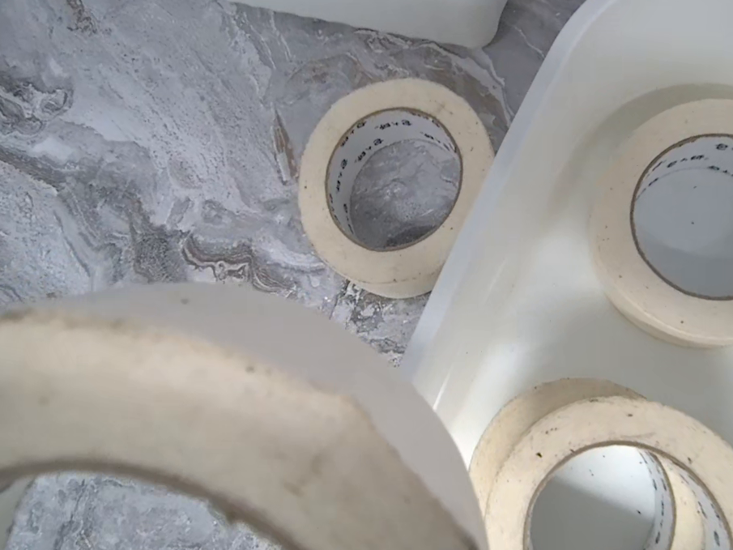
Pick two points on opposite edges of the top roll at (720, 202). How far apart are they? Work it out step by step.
Physical span: about 12.0 cm
Edges: (720, 99), (720, 345)
Apparent span = 345 - 99 = 246 px
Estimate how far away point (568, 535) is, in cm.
29.0
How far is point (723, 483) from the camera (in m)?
0.219
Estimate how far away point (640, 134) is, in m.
0.292
